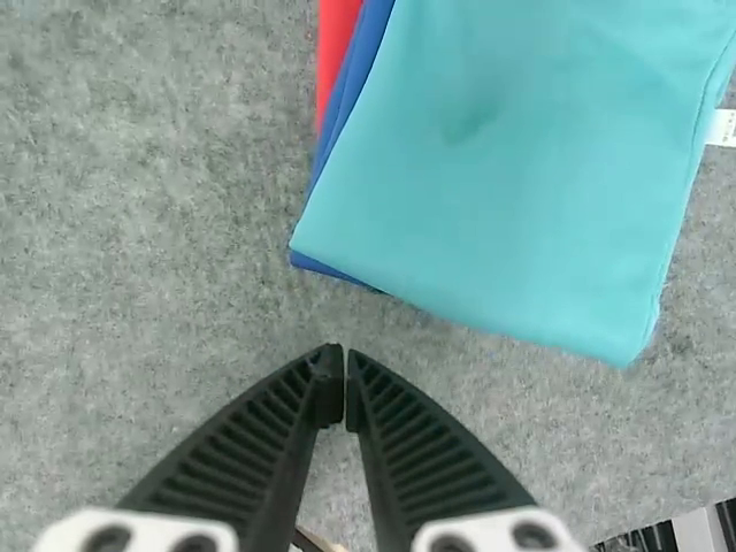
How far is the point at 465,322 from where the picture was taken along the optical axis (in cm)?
20.4

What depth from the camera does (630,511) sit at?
30.7 cm

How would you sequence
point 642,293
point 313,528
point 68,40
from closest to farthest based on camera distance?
point 642,293
point 68,40
point 313,528

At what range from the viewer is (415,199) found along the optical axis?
0.673 feet

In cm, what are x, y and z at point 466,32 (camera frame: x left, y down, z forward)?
(-3.4, -9.5, 20.2)

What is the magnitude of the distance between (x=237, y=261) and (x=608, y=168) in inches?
6.89

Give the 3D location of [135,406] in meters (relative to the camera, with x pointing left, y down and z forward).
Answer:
(0.124, 0.066, 0.264)

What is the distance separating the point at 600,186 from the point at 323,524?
8.74 inches

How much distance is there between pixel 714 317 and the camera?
30.1 cm

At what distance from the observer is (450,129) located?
0.672 ft

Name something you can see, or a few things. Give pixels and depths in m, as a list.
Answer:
- teal shirt (516,174): 0.200 m
- blue shirt (346,102): 0.219 m
- red shirt (337,46): 0.237 m

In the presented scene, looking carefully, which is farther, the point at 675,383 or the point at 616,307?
the point at 675,383

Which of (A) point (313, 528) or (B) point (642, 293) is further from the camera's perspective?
(A) point (313, 528)

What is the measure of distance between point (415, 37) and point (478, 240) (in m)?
0.086

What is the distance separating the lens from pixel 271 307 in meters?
0.268

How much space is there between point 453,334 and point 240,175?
0.139 meters

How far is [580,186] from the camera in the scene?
19.6cm

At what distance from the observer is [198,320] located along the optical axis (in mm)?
263
